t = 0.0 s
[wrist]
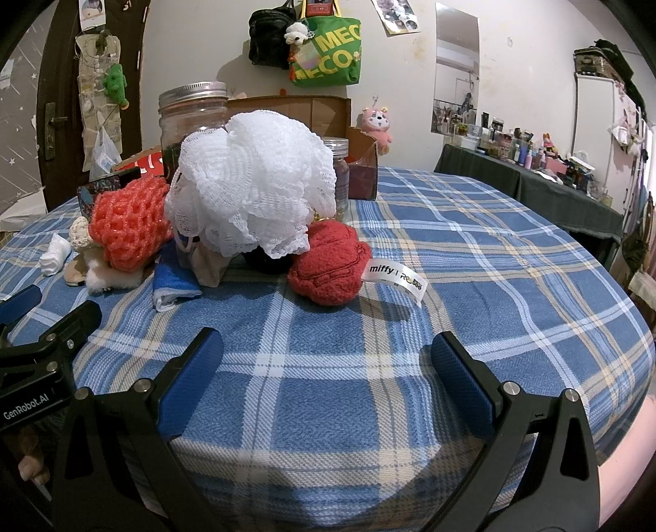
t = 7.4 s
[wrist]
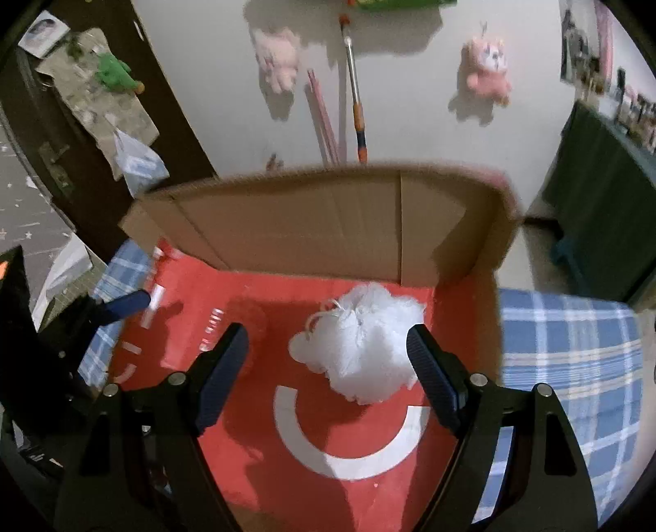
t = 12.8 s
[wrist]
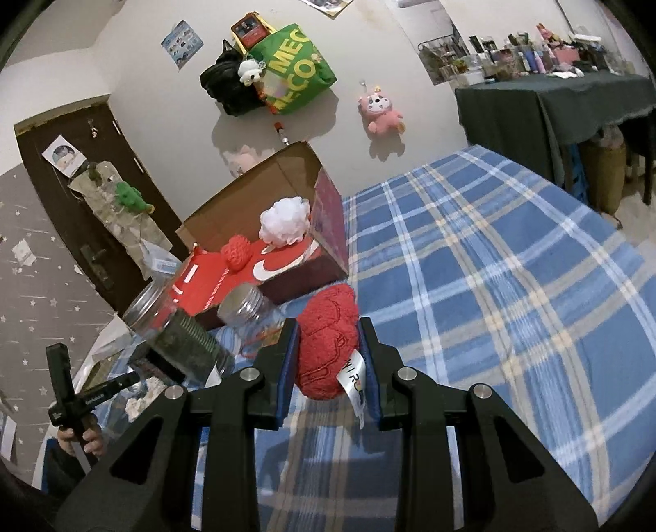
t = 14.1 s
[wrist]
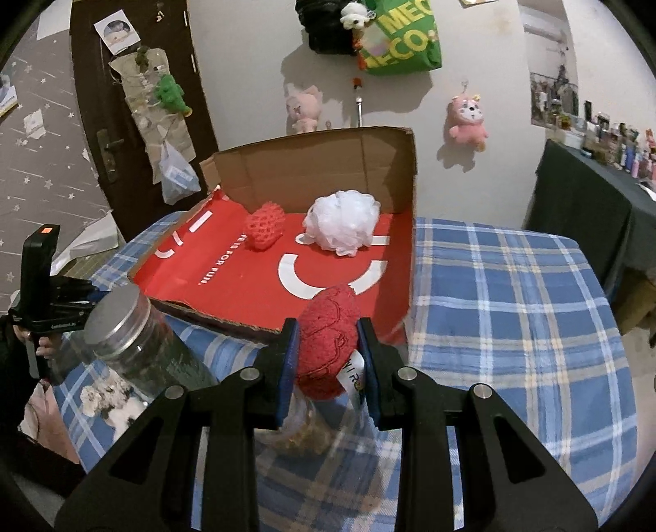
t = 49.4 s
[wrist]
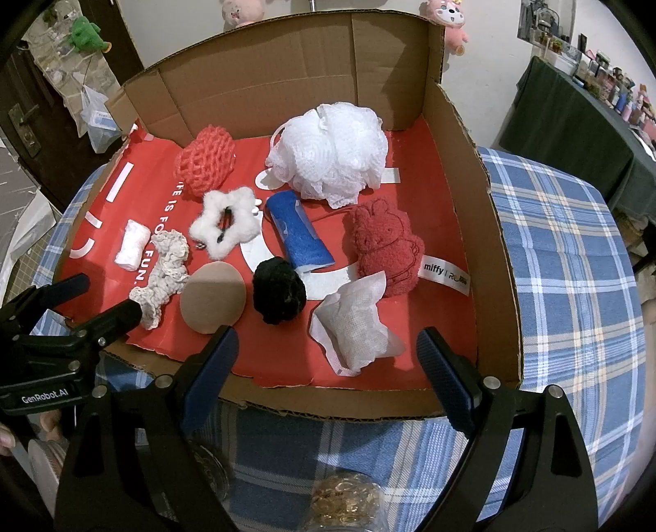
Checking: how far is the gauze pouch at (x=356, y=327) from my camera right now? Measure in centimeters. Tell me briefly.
Roughly 13.2 cm from the viewpoint.
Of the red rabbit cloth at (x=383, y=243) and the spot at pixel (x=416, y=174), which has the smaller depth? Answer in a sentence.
The red rabbit cloth at (x=383, y=243) is closest.
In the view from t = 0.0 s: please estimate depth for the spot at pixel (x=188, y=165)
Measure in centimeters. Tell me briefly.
Depth: 9.8 cm.
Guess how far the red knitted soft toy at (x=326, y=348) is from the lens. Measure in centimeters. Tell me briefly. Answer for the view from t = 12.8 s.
About 10.6 cm from the camera.
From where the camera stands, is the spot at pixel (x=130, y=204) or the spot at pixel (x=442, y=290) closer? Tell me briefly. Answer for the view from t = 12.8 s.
Should be the spot at pixel (x=442, y=290).
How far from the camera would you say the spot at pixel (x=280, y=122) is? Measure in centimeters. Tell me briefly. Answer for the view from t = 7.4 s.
About 102.2 cm.
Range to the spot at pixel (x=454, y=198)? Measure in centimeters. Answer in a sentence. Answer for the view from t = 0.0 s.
Its depth is about 32.8 cm.
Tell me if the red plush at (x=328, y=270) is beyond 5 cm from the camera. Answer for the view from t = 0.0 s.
Yes
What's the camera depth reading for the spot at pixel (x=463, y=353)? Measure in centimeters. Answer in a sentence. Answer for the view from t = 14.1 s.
Its depth is about 18.6 cm.
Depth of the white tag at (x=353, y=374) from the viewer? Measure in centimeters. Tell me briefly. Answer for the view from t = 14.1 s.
Estimated at 9.3 cm.
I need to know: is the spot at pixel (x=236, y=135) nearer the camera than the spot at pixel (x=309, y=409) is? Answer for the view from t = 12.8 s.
No
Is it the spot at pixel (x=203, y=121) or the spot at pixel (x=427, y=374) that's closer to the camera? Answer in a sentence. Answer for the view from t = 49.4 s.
The spot at pixel (x=427, y=374) is the nearer one.
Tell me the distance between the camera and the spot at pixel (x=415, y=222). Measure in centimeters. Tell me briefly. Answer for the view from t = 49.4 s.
Roughly 18.6 cm from the viewpoint.
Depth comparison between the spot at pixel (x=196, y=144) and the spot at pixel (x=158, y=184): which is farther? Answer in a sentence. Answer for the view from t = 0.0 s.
The spot at pixel (x=158, y=184) is the more distant one.
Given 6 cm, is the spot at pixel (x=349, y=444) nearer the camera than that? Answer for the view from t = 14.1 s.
No
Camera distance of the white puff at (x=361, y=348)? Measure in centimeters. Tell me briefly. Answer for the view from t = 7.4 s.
Roughly 16.1 cm.
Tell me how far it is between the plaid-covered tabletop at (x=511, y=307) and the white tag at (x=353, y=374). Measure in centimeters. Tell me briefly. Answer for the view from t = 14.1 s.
Around 21.5 cm.
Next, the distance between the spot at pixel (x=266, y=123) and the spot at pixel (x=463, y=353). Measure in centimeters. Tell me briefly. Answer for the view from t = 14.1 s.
About 140.7 cm, straight-line.
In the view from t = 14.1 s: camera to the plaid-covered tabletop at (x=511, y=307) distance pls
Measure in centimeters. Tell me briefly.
Estimated at 20.7 cm.
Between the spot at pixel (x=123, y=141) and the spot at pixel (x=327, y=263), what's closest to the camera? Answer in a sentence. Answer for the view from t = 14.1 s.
The spot at pixel (x=327, y=263) is nearer the lens.
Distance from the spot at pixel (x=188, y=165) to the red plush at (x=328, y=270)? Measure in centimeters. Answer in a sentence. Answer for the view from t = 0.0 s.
I'd say 8.4 cm.
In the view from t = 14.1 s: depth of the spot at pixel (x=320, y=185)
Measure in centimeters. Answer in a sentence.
I'd estimate 39.5 cm.
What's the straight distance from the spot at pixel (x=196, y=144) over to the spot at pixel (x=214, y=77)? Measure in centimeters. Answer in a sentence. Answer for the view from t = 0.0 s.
It comes to 142.7 cm.
